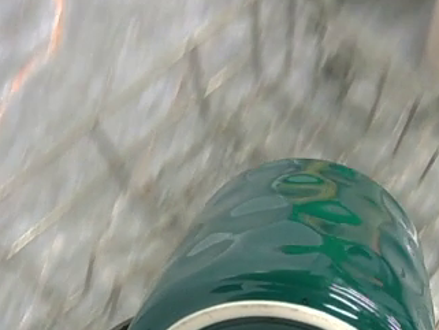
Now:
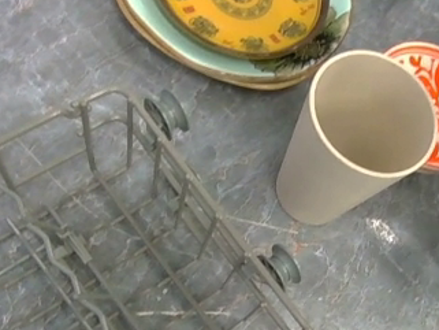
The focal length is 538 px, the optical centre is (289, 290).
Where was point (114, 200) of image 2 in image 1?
[280, 102]
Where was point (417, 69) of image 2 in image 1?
out of view
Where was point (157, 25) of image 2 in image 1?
out of view
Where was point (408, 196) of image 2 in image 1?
out of view
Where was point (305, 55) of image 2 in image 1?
out of view
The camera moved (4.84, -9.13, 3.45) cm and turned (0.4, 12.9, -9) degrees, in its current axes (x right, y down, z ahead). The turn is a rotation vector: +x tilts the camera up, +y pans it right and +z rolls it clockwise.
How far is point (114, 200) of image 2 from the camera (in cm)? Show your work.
In image 1: (280, 102)
Lens distortion: small
Without the rotation = (280, 102) rotated by (-0.4, -12.9, 9) degrees = (187, 93)
Disparity in y = 93 - 200 = -107 px
Pixels from centre = 93 - 290 = -197 px
Depth = (focal length * move down - pixels from centre * move ahead) / disparity = (538 * (-9.13) - (-197) * 3.45) / (-107) = (-4911.94 - (-679.65)) / (-107) = -4232.29 / (-107) = 39.6 cm
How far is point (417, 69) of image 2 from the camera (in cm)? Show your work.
In image 1: out of view, so can't triangulate
Depth ~ 46.6 cm
